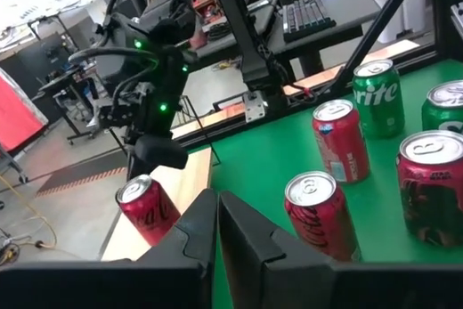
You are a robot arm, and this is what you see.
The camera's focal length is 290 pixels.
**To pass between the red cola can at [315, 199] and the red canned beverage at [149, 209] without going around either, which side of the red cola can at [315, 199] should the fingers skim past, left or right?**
left

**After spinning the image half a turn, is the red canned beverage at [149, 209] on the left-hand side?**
no

